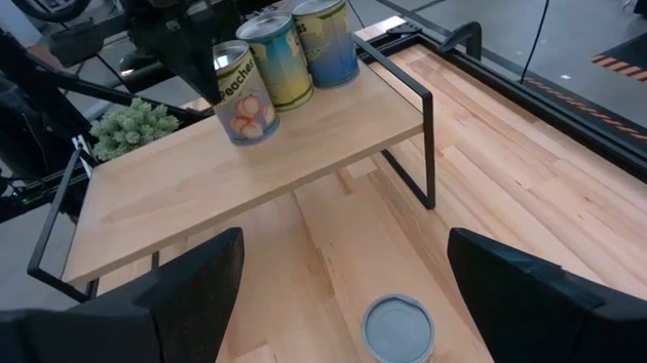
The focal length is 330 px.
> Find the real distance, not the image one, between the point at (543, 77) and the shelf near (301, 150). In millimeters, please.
Somewhere around 2139 mm.
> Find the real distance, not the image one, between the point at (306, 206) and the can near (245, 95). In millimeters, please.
Somewhere around 205 mm.
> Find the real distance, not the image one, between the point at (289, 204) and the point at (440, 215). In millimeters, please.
Somewhere around 221 mm.
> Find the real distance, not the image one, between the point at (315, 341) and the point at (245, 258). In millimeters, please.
Somewhere around 158 mm.
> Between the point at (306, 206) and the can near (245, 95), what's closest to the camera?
The can near (245, 95), I think.
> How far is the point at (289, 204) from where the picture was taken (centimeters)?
Around 51.6 cm.
